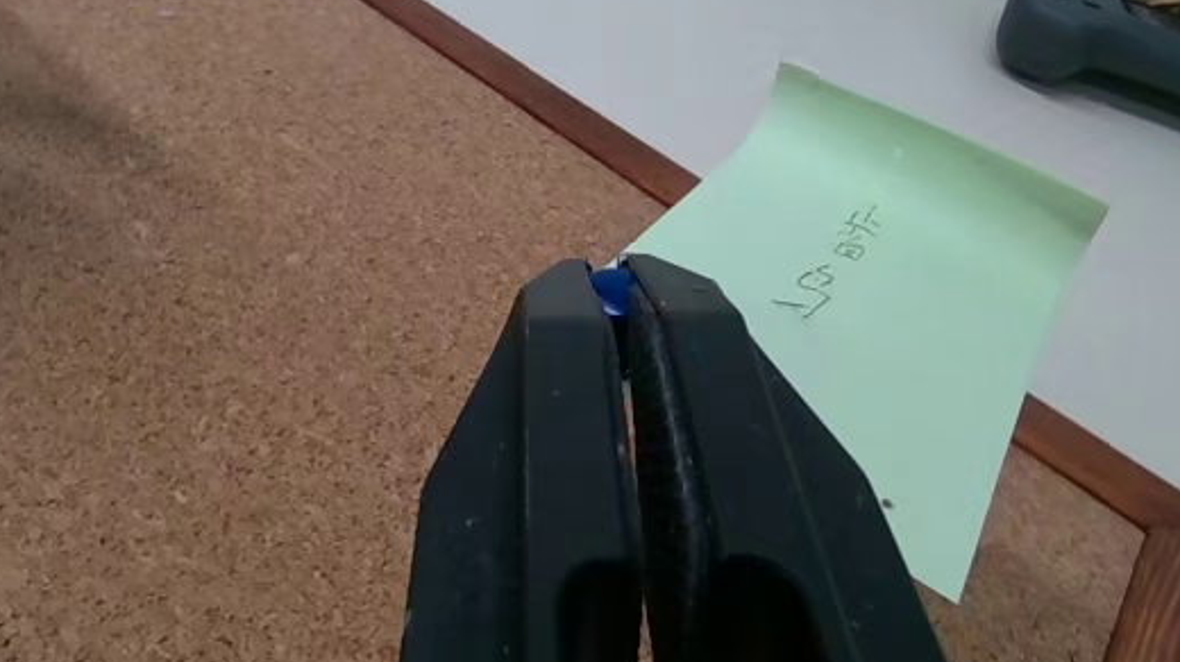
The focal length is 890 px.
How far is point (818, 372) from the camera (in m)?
0.13
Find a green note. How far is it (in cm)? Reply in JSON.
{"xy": [895, 261], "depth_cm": 13.6}
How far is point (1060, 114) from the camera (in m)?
0.37
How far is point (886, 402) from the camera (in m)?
0.13
